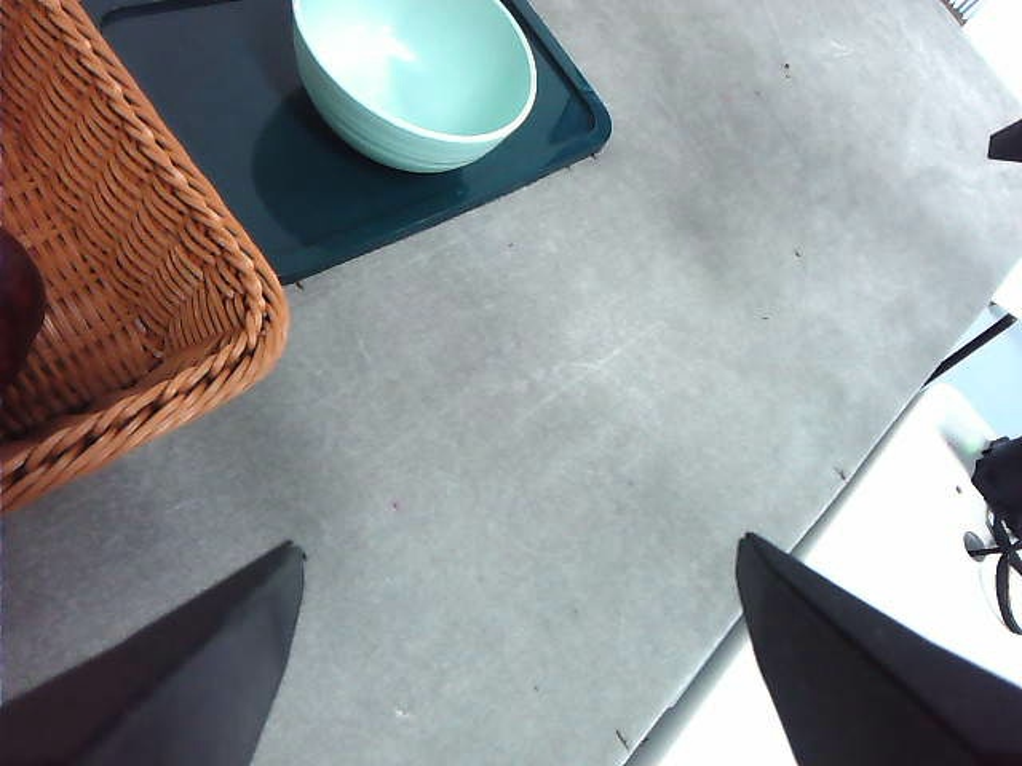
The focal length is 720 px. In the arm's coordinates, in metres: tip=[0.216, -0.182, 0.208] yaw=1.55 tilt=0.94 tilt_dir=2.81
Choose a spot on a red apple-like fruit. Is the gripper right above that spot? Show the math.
Red apple-like fruit: at (23, 296)
Spot straight below the gripper: (334, 691)
Error right in the picture ≈ -0.120 m
Error up in the picture ≈ 0.100 m
Picture right, in the arm's axes = (cos(yaw), sin(yaw)) = (cos(1.55), sin(1.55)) = (0.021, 1.000)
Picture up, in the arm's axes = (-sin(yaw), cos(yaw)) = (-1.000, 0.021)
Move = error right · picture right + error up · picture up = -0.120 · (0.021, 1.000) + 0.100 · (-1.000, 0.021) = (-0.103, -0.118) m
Goal = tip + move = (0.216, -0.182) + (-0.103, -0.118) = (0.113, -0.300) m
Length of the move = √((-0.103)² + (-0.118)²) = 0.157 m
Lined up (within 0.02 m)? 0.157 ≥ 0.02, so no
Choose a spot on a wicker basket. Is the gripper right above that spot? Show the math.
Wicker basket: at (168, 310)
Spot straight below the gripper: (334, 691)
Error right in the picture ≈ -0.085 m
Error up in the picture ≈ 0.126 m
Picture right, in the arm's axes = (cos(yaw), sin(yaw)) = (cos(1.55), sin(1.55)) = (0.021, 1.000)
Picture up, in the arm's axes = (-sin(yaw), cos(yaw)) = (-1.000, 0.021)
Move = error right · picture right + error up · picture up = -0.085 · (0.021, 1.000) + 0.126 · (-1.000, 0.021) = (-0.128, -0.082) m
Goal = tip + move = (0.216, -0.182) + (-0.128, -0.082) = (0.088, -0.264) m
Length of the move = √((-0.128)² + (-0.082)²) = 0.152 m
Lined up (within 0.02 m)? 0.152 ≥ 0.02, so no
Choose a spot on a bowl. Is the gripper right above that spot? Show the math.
Bowl: at (423, 83)
Spot straight below the gripper: (334, 691)
Error right in the picture ≈ 0.006 m
Error up in the picture ≈ 0.311 m
Picture right, in the arm's axes = (cos(yaw), sin(yaw)) = (cos(1.55), sin(1.55)) = (0.021, 1.000)
Picture up, in the arm's axes = (-sin(yaw), cos(yaw)) = (-1.000, 0.021)
Move = error right · picture right + error up · picture up = 0.006 · (0.021, 1.000) + 0.311 · (-1.000, 0.021) = (-0.311, 0.013) m
Goal = tip + move = (0.216, -0.182) + (-0.311, 0.013) = (-0.095, -0.169) m
Length of the move = √((-0.311)² + 0.013²) = 0.311 m
Lined up (within 0.02 m)? 0.311 ≥ 0.02, so no
